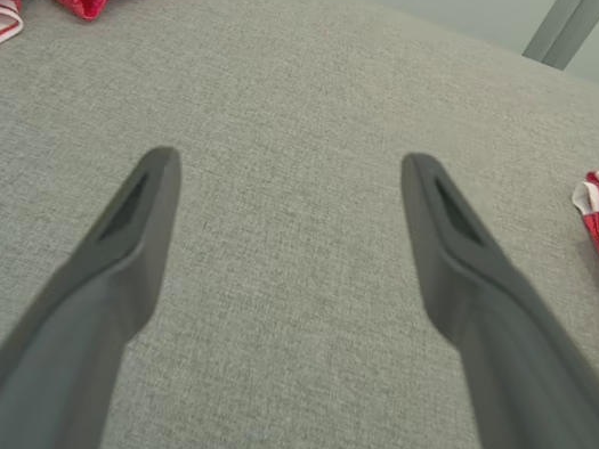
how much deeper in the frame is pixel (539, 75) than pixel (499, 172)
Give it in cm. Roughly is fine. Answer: That's about 11 cm.
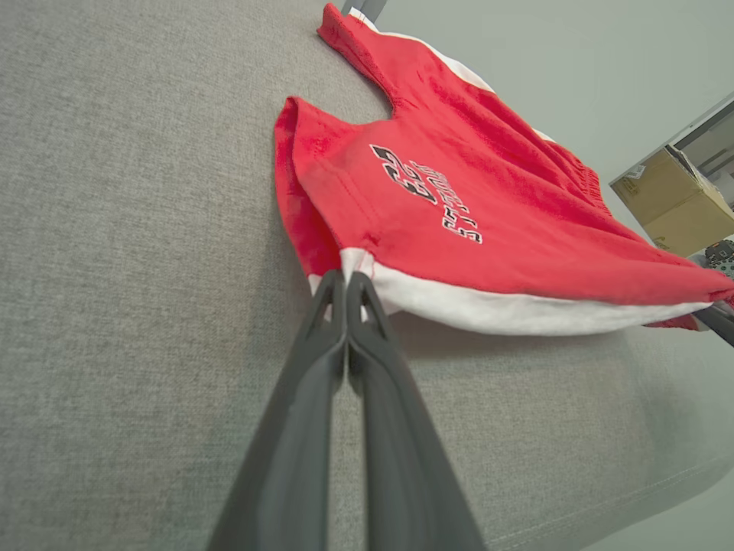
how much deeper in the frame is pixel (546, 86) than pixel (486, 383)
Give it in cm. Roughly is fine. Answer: That's about 61 cm.
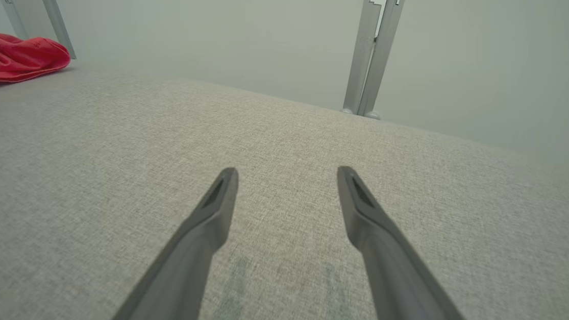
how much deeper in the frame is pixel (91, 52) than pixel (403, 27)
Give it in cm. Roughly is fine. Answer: That's about 25 cm.
